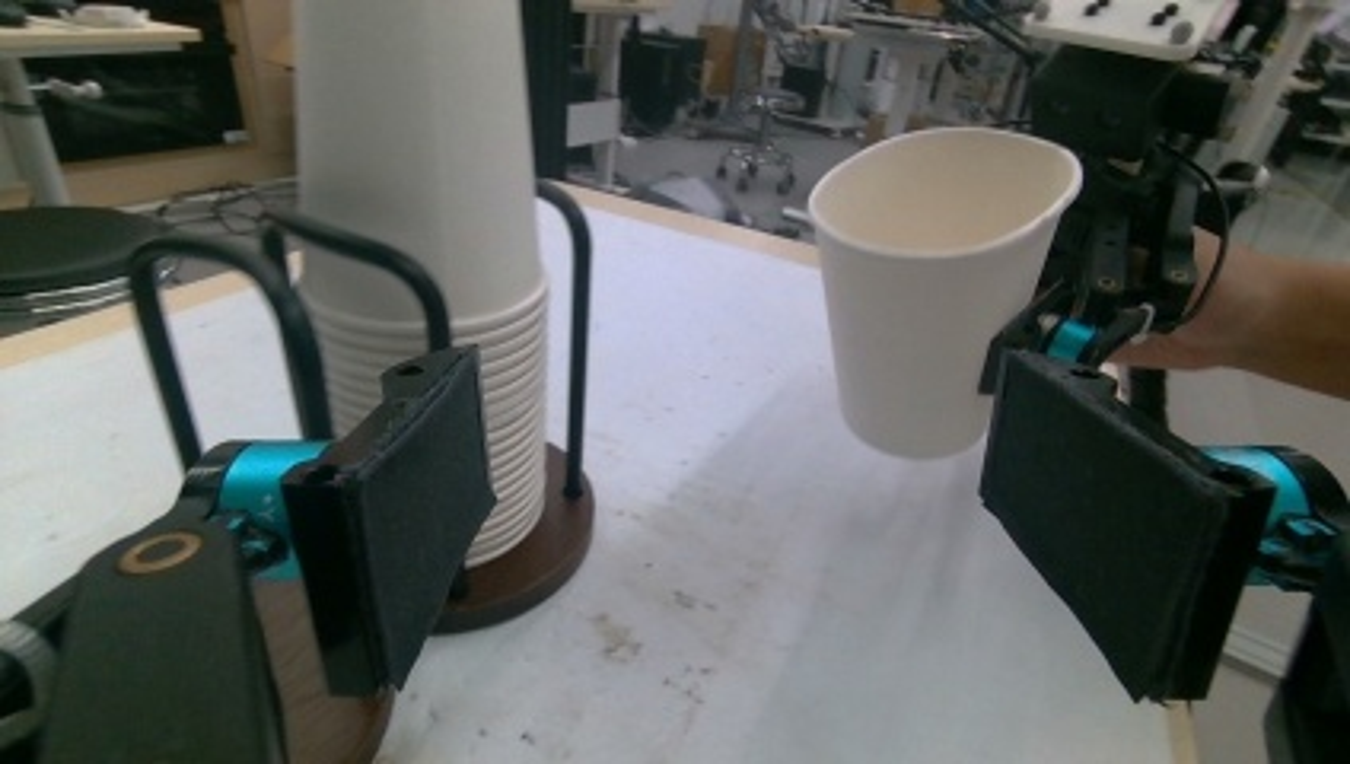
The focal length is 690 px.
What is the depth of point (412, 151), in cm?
17.5
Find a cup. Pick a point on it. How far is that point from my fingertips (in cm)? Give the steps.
Where the fingertips would meet: pixel (734, 427), depth ≈ 11.4 cm
Cup: pixel (940, 205), depth ≈ 23.1 cm
Ahead = object depth - fingertip depth = 23.1 - 11.4 = 11.7 cm
Right of the fingertips ≈ 7.9 cm
Down from the fingertips ≈ -6.7 cm
Straight-line distance = √(ahead² + right² + down²) = √(11.7² + 7.9² + (-6.7)²) = 15.6 cm
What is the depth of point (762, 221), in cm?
299.3
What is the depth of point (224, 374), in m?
0.347
